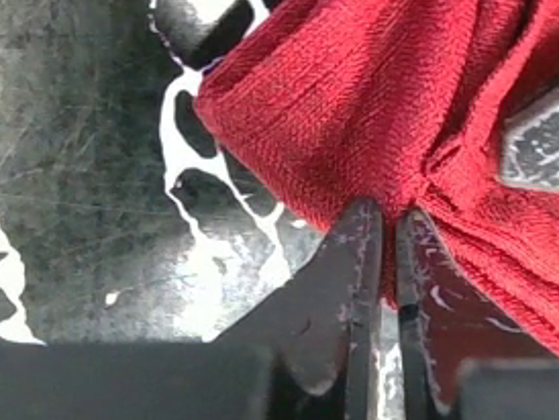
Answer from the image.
From the camera, how far is point (443, 149) (inches)? Just the number.
5.7
is point (392, 410) further away than 14 inches from cam
Yes or no?
No
From where this photo was taken, how far away is point (235, 231) (inches)? Just the number.
6.5
Okay, point (262, 88) versus point (194, 398): which one's closer to the camera?
point (194, 398)
I'm checking: point (290, 27) further than 8 inches from the camera? Yes or no?
No
How far is point (262, 88) from point (15, 129) (inches)? Just the number.
1.7
